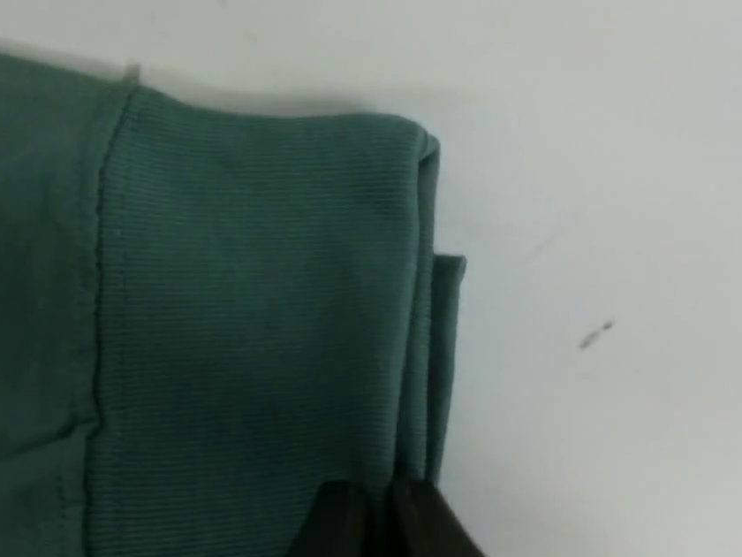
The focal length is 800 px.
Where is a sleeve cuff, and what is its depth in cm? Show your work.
Position in the image: (263, 291)
Edge pixels: (100, 361), (428, 378)
Span in pixels = √((428 − 100)² + (378 − 361)²) = 328 px
Actual span ≈ 5.1 cm
Distance from the camera = focal length × actual span / span in pixels = 800 × 5.1 / 328 = 12.4 cm
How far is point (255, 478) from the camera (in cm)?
12.1
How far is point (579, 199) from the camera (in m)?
0.128
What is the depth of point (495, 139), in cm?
13.1
